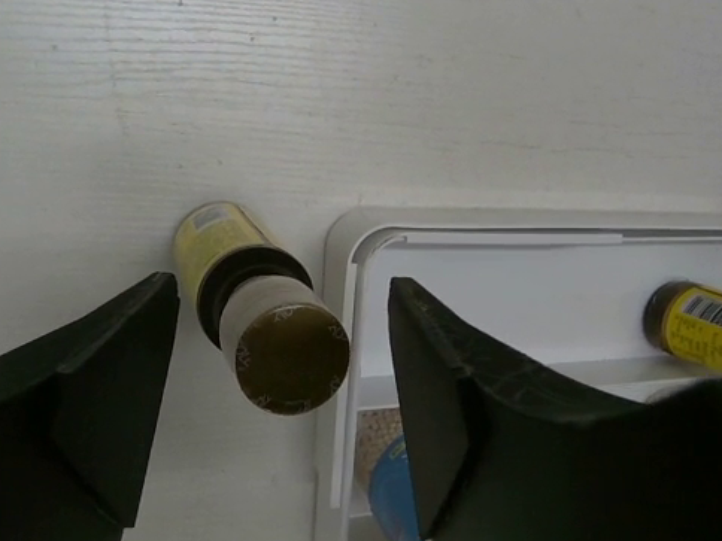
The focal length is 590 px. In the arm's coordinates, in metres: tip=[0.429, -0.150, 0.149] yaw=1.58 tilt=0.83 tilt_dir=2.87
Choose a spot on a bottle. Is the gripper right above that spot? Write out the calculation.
Bottle: at (704, 325)
Where the gripper would land: (279, 289)
Gap right in the image ≈ 0.253 m
Gap up in the image ≈ -0.052 m
Image right, in the arm's axes = (cos(yaw), sin(yaw)) = (cos(1.58), sin(1.58)) = (-0.009, 1.000)
Image up, in the arm's axes = (-sin(yaw), cos(yaw)) = (-1.000, -0.009)
Move = gap right × image right + gap up × image up = 0.253 × (-0.009, 1.000) + (-0.052) × (-1.000, -0.009) = (0.050, 0.253) m
New position = tip + move = (0.429, -0.150) + (0.050, 0.253) = (0.479, 0.103) m
Length of the move = √(0.050² + 0.253²) = 0.258 m
Lined up (within 0.02 m)? 0.258 ≥ 0.02, so no
